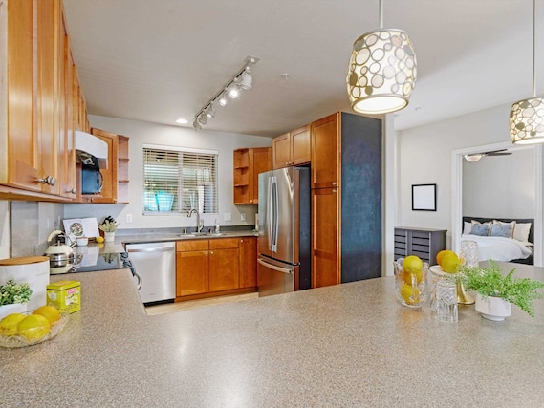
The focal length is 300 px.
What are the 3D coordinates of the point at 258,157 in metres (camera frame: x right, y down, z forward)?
(-0.21, -0.73, 4.69)

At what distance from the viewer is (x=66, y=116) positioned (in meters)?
1.49

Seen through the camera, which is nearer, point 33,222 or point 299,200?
point 33,222

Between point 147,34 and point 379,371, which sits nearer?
point 379,371

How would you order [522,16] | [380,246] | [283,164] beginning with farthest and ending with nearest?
1. [283,164]
2. [380,246]
3. [522,16]

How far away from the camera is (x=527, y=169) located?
646cm

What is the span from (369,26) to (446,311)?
181 centimetres

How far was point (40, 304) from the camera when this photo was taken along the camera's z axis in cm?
115

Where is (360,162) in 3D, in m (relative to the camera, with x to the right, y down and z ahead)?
(0.91, -0.42, 3.13)

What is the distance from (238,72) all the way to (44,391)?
2556mm

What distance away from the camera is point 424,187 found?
4845 mm

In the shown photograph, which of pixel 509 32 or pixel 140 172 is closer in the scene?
pixel 509 32

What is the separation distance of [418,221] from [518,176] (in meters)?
3.43

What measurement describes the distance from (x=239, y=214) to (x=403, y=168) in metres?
2.90

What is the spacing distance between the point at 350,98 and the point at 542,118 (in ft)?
4.37

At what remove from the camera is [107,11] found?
5.96 feet

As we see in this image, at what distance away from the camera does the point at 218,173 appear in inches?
188

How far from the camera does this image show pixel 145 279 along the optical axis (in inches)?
146

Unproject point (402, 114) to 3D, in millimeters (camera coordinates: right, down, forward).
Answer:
(1792, -1231, 4178)

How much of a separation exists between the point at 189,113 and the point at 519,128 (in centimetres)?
329

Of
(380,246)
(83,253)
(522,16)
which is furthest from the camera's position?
(380,246)

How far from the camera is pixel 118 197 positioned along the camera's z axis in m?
3.91

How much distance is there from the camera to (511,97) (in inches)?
140
